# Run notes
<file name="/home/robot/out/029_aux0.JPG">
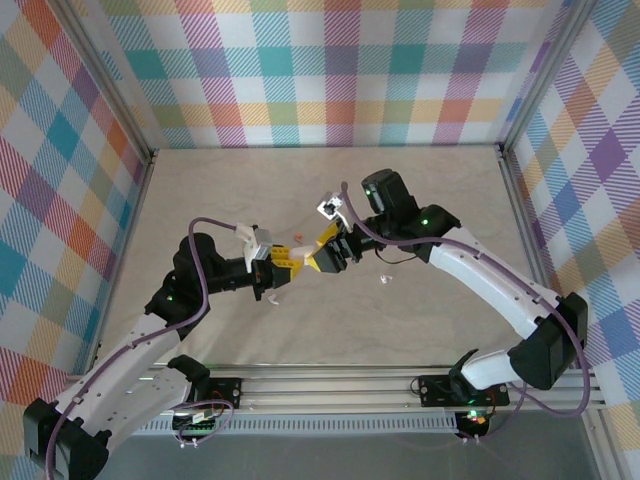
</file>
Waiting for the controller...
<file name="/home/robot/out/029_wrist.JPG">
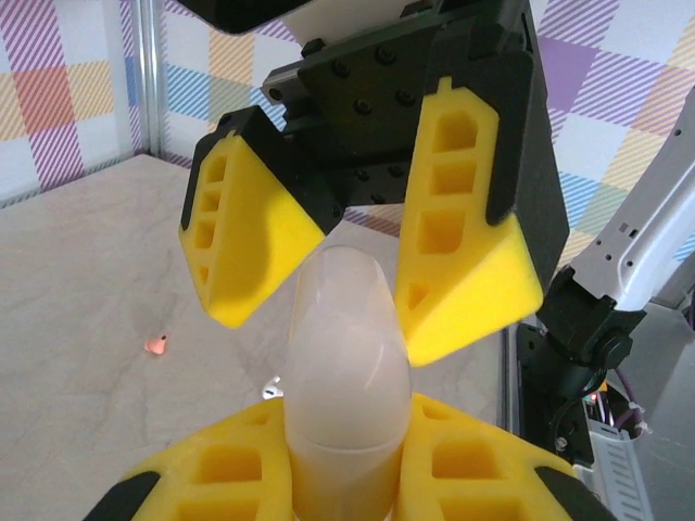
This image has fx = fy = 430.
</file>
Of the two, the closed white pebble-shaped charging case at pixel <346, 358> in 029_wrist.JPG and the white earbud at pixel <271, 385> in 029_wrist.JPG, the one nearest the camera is the closed white pebble-shaped charging case.
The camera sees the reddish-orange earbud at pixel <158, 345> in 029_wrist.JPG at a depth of 43.4 centimetres.
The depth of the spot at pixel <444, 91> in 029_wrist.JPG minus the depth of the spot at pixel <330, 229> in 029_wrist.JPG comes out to -8.3 centimetres.
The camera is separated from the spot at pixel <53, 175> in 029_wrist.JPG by 69.1 centimetres.
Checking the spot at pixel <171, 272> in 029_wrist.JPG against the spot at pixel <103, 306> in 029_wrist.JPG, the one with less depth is the spot at pixel <103, 306> in 029_wrist.JPG.
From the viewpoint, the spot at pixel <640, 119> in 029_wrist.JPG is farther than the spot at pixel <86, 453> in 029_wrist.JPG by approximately 27.7 centimetres.
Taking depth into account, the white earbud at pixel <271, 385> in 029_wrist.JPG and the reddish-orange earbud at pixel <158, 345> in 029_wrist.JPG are 12.4 centimetres apart.
